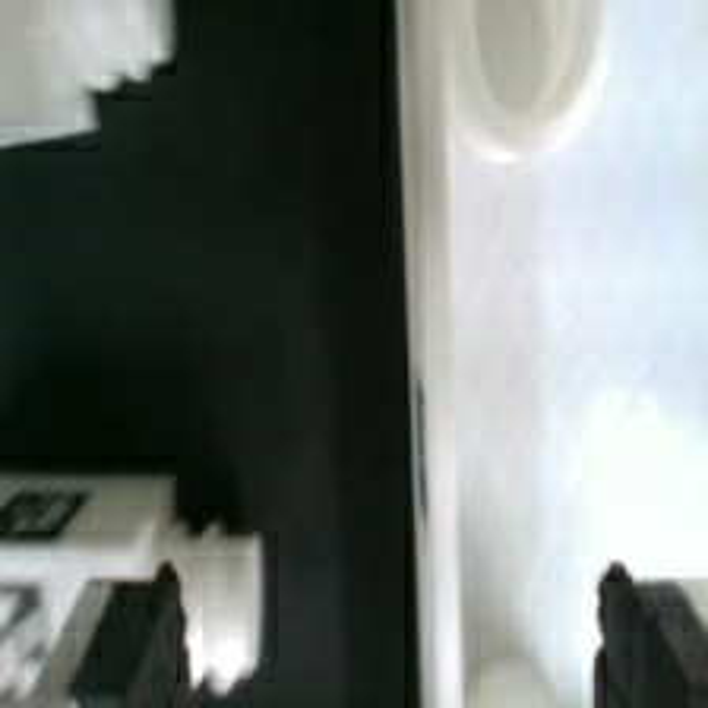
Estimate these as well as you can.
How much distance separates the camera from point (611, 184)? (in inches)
5.5
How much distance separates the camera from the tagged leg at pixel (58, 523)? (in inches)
5.0
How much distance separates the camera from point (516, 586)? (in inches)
6.1
